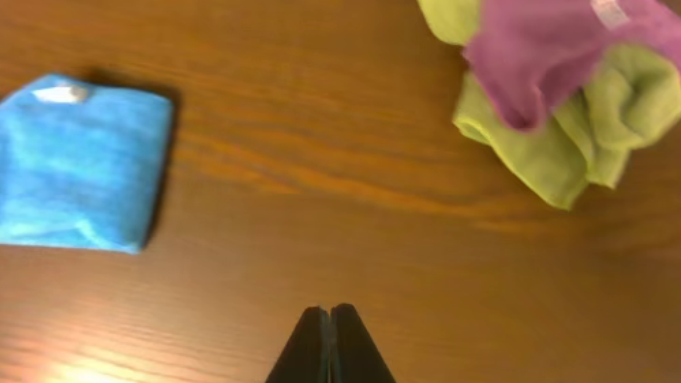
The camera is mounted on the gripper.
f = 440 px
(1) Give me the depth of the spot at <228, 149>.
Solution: Looks like 0.370 meters.
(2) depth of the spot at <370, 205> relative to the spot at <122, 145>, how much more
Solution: About 0.053 meters.
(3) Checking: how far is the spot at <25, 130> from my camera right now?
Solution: Around 0.308 meters.
